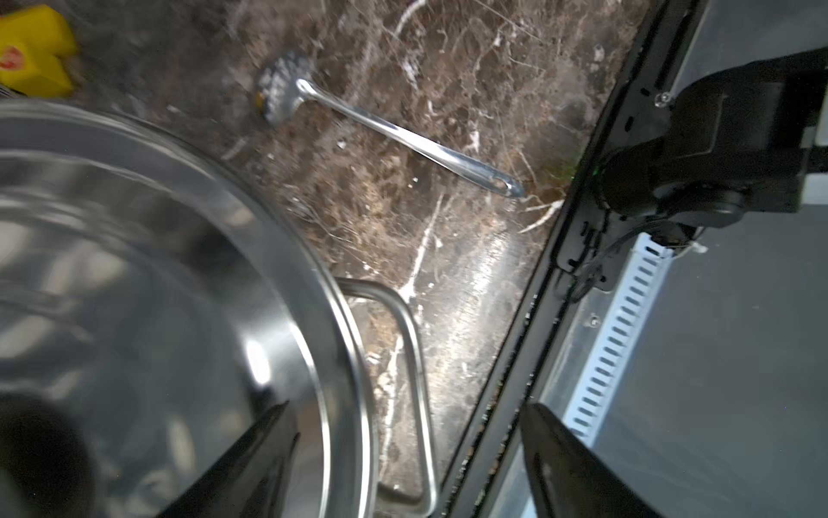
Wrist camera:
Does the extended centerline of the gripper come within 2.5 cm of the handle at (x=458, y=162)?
no
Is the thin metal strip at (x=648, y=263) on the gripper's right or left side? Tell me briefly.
Confirmed: right.
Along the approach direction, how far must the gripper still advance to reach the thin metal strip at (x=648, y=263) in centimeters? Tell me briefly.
It's 20.8 cm.
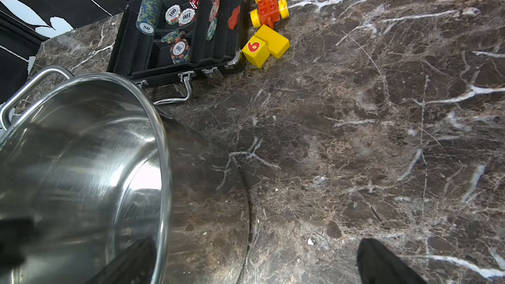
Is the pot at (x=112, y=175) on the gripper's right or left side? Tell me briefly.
Confirmed: left.
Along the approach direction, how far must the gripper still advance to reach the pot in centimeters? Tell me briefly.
It's 18.9 cm.
